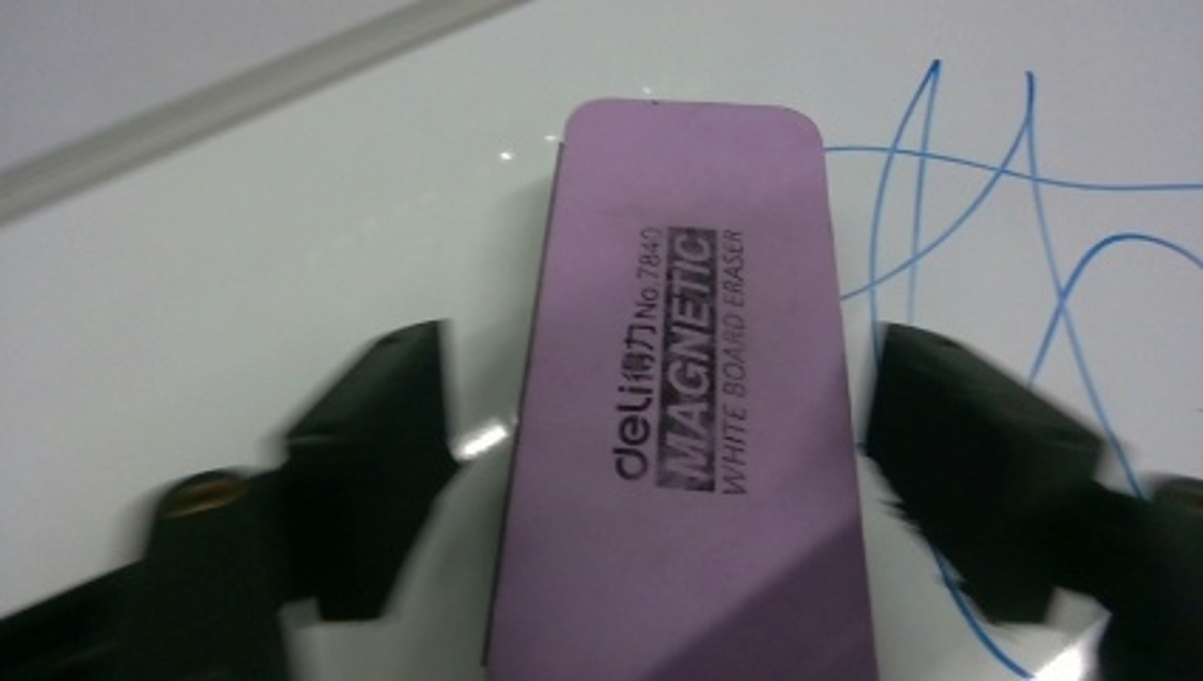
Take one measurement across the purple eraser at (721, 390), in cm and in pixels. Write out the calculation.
Actual size ≈ 4.5 cm
Edges: (526, 390), (846, 390)
Apparent size = 846 − 526 = 320 px
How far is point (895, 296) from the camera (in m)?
0.13
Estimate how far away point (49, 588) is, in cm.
10.9
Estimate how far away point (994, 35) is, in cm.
17.2
